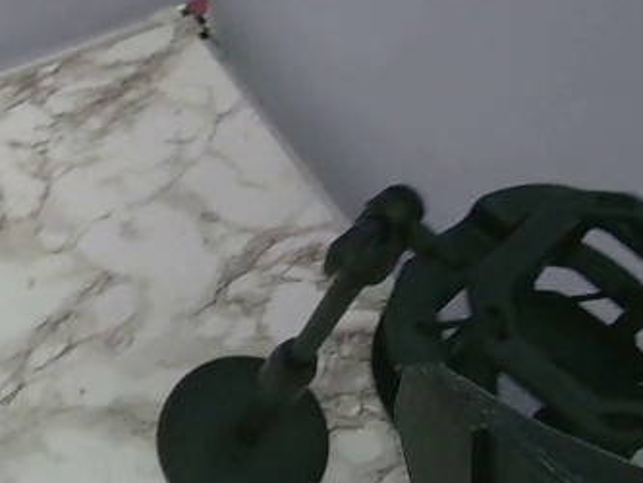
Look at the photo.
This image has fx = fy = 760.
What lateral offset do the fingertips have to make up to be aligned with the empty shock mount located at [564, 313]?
4.7 inches right

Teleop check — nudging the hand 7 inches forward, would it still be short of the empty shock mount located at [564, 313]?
no

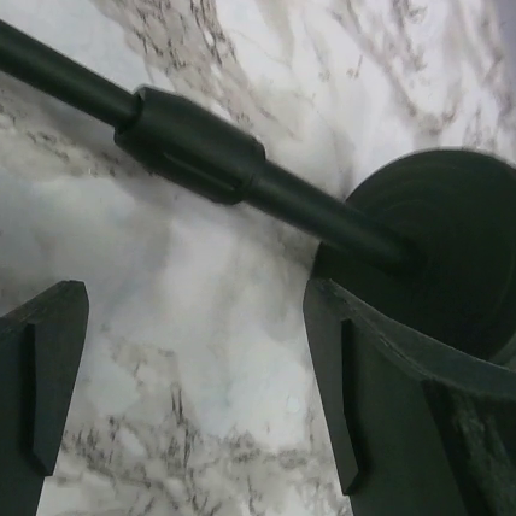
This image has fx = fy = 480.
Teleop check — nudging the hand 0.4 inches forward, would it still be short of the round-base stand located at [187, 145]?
yes

